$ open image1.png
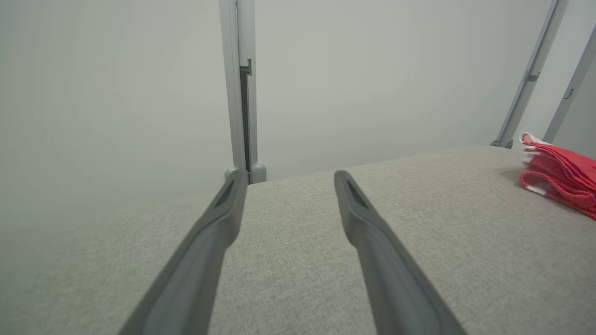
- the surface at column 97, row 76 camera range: 411 mm
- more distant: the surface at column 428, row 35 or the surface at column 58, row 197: the surface at column 428, row 35
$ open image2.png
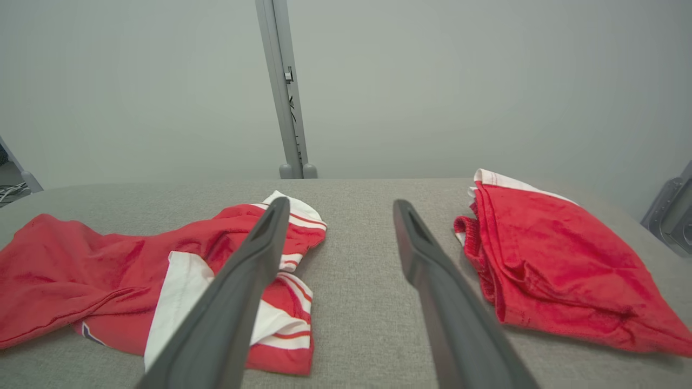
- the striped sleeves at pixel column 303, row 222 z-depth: 307 mm
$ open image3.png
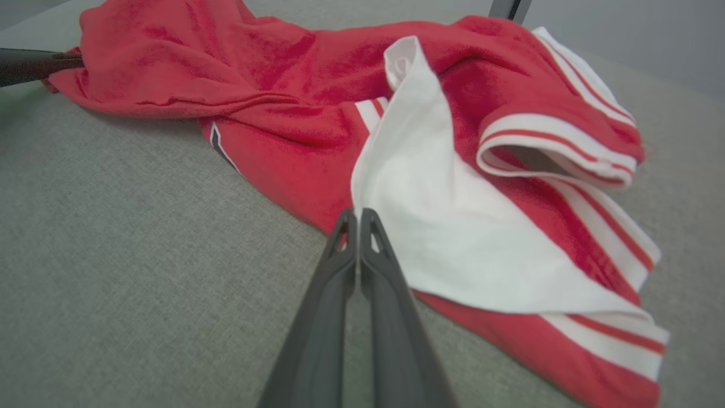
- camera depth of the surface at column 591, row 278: 104 mm
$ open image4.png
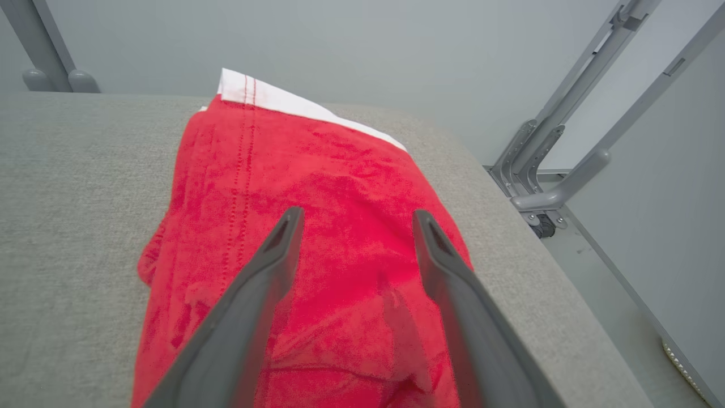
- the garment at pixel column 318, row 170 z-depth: 142 mm
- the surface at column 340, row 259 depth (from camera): 125 mm
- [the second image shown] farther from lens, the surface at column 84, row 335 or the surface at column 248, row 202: the surface at column 248, row 202
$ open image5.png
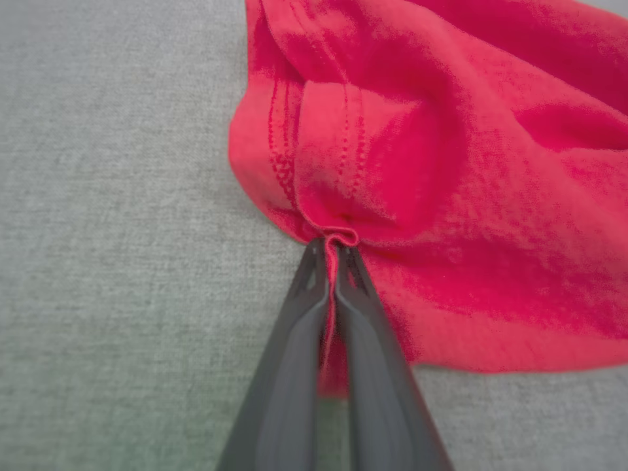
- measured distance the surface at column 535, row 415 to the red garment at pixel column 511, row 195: 62 mm
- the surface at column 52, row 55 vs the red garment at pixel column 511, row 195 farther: the surface at column 52, row 55
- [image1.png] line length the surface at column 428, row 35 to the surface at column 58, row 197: 994 mm
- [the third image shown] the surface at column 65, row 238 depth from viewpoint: 131 mm
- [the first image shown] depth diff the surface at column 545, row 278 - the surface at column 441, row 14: -427 mm
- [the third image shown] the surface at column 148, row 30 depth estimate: 184 mm
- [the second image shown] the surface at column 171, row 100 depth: 685 mm
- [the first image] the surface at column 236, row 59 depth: 490 mm
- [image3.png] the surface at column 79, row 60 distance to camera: 183 mm
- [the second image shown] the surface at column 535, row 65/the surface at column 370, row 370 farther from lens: the surface at column 535, row 65
